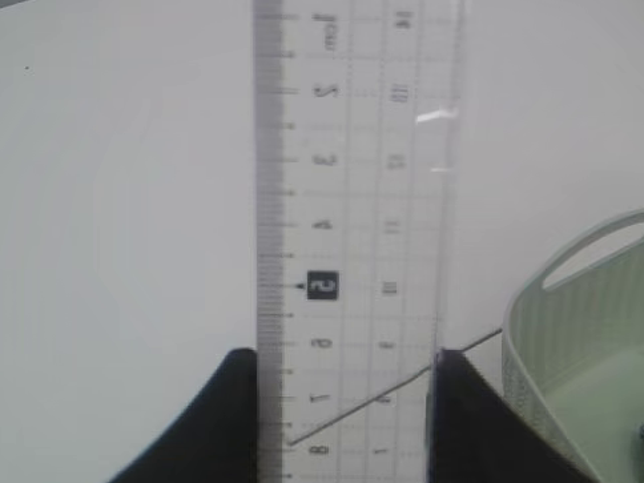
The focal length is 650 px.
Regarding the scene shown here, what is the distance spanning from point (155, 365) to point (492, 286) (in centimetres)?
21.2

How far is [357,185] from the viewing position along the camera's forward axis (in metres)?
0.106

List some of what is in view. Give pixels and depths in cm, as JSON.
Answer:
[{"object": "ruler", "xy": [353, 194], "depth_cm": 10.7}]

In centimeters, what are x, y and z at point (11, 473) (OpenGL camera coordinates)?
(-16.6, -12.4, -35.9)

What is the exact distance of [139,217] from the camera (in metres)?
0.479

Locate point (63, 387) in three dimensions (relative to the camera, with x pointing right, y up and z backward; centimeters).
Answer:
(-15.1, -8.6, -39.1)

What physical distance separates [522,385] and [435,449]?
0.591ft

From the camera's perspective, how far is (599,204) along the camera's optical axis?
17.66 inches

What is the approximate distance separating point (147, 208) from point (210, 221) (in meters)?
0.052

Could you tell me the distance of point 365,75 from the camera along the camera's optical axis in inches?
4.02

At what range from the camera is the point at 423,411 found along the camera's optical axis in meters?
0.117

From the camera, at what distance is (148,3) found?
2.264 feet

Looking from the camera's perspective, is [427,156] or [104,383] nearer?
[427,156]

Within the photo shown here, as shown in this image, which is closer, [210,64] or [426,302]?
[426,302]

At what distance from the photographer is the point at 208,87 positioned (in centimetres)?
58.1

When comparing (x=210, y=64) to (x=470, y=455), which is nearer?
(x=470, y=455)

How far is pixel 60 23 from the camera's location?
2.218 ft

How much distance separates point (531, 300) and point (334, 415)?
0.693 ft
